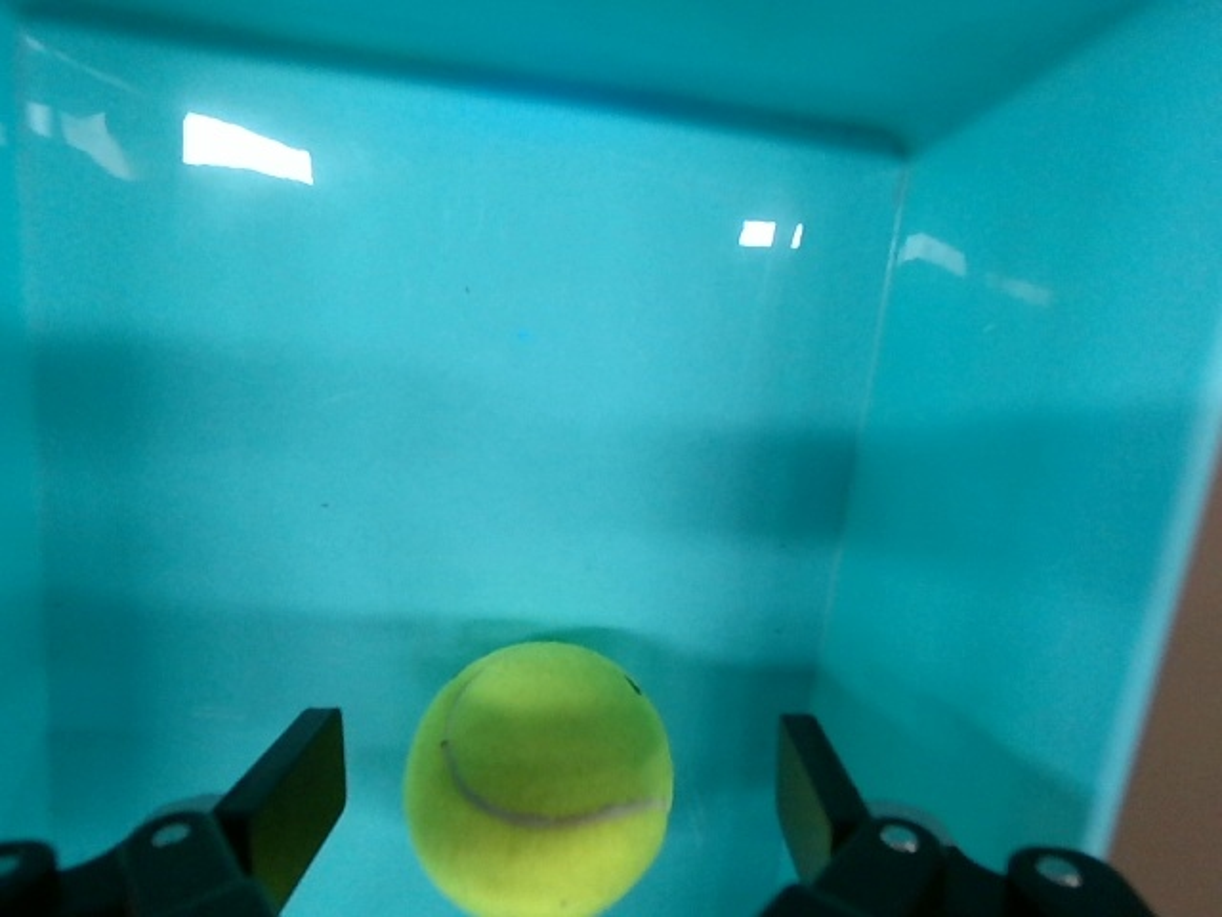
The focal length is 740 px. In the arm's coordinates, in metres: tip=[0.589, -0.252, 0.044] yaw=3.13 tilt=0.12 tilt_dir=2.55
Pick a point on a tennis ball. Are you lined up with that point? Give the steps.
Tennis ball: pixel (539, 774)
Going straight down, the gripper lands at: (567, 730)
Offset right in the picture: about -0.007 m
Offset up in the picture: about -0.006 m
Picture right, in the arm's axes = (cos(yaw), sin(yaw)) = (cos(3.13), sin(3.13)) = (-1.000, 0.012)
Picture up, in the arm's axes = (-sin(yaw), cos(yaw)) = (-0.012, -1.000)
Move = offset right * picture right + offset up * picture up = -0.007 * (-1.000, 0.012) + (-0.006) * (-0.012, -1.000) = (0.007, 0.006) m
Target = tip + move = (0.589, -0.252) + (0.007, 0.006) = (0.596, -0.246) m
Distance to move = sqrt(0.007^2 + 0.006^2) = 0.009 m
Lined up (within 0.02 m)? 0.009 < 0.02, so yes
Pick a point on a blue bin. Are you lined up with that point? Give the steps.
Blue bin: pixel (993, 480)
Going straight down, the gripper lands at: (567, 730)
Offset right in the picture: about 0.092 m
Offset up in the picture: about 0.054 m
Picture right, in the arm's axes = (cos(yaw), sin(yaw)) = (cos(3.13), sin(3.13)) = (-1.000, 0.012)
Picture up, in the arm's axes = (-sin(yaw), cos(yaw)) = (-0.012, -1.000)
Move = offset right * picture right + offset up * picture up = 0.092 * (-1.000, 0.012) + 0.054 * (-0.012, -1.000) = (-0.093, -0.053) m
Target = tip + move = (0.589, -0.252) + (-0.093, -0.053) = (0.496, -0.305) m
Distance to move = sqrt((-0.093)^2 + (-0.053)^2) = 0.107 m
Lined up (within 0.02 m)? 0.107 >= 0.02, so no
